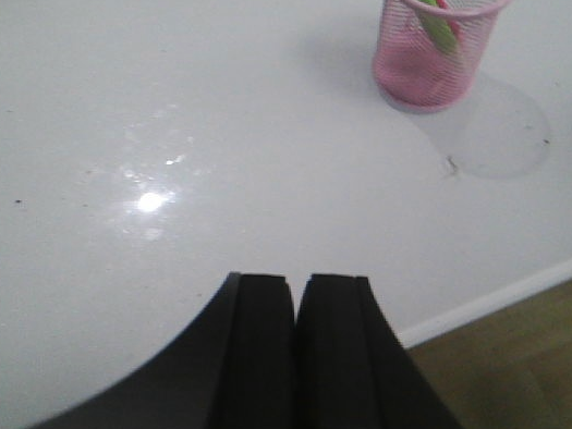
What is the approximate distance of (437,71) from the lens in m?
0.37

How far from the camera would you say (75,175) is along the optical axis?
0.40 metres

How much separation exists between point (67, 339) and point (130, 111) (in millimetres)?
176

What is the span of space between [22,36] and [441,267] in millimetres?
392

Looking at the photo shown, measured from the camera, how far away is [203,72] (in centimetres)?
43.5

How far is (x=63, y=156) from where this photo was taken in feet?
1.32

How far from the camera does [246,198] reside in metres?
0.38

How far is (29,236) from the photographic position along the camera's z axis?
14.77 inches

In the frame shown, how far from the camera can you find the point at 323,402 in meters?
0.08

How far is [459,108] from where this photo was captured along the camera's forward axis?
408mm

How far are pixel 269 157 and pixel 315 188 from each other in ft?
0.14

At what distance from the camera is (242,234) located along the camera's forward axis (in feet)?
1.21

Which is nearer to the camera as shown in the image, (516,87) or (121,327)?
(121,327)

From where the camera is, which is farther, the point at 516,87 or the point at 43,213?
the point at 516,87

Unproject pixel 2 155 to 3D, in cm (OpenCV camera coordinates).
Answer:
(-21.1, -4.5, 40.6)

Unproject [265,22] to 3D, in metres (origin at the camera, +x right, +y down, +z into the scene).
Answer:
(-0.018, -0.166, 0.457)

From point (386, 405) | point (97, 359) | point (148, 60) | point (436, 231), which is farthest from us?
point (148, 60)

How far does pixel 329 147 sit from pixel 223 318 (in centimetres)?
31.2

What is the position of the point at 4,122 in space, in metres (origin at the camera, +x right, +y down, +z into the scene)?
(-0.217, -0.072, 0.419)

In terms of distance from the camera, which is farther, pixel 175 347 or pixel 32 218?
pixel 32 218

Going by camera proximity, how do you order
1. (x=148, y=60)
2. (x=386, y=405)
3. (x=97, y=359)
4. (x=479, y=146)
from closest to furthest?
(x=386, y=405) < (x=97, y=359) < (x=479, y=146) < (x=148, y=60)

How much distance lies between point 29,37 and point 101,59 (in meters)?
0.07

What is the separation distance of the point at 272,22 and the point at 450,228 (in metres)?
0.23
